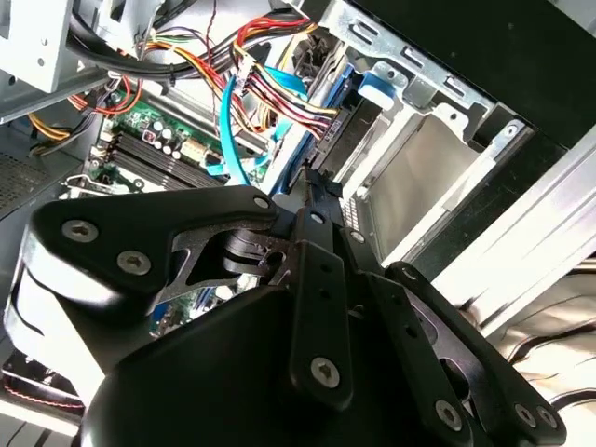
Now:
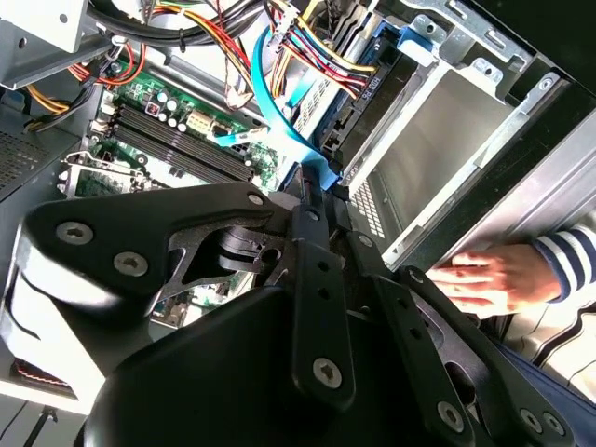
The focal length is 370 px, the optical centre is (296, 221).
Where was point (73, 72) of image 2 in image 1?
[72, 102]
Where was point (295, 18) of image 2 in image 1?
[253, 65]
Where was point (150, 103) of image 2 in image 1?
[146, 131]
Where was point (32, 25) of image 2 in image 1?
[13, 67]
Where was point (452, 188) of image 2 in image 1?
[421, 231]
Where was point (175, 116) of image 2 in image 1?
[170, 144]
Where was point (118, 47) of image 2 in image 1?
[116, 80]
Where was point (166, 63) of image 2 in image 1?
[163, 94]
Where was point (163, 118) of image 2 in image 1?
[158, 146]
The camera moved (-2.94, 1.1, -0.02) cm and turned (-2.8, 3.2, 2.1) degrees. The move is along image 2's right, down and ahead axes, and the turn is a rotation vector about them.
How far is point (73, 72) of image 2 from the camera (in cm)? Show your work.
Same point in image 1: (72, 102)
Lens distortion: small
Without the rotation = (72, 102) rotated by (2.8, -3.2, -2.1) degrees = (34, 86)
Shift in x = 34 - 73 = -39 px
Pixels from centre = 34 - 296 = -262 px
Depth = (focal length × move right - pixels from centre × move ahead) / shift = (370 × (-2.94) - (-262) × (-0.02)) / (-39) = (-1087.8 - 5.24) / (-39) = -1093.04 / (-39) = 28.0 cm
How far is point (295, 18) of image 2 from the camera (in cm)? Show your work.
Same point in image 1: (253, 65)
Lens distortion: small
Without the rotation = (253, 65) rotated by (2.8, -3.2, -2.1) degrees = (224, 44)
Shift in x = 224 - 295 = -71 px
Pixels from centre = 224 - 296 = -72 px
Depth = (focal length × move right - pixels from centre × move ahead) / shift = (370 × (-2.94) - (-72) × (-0.02)) / (-71) = (-1087.8 - 1.44) / (-71) = -1089.24 / (-71) = 15.3 cm
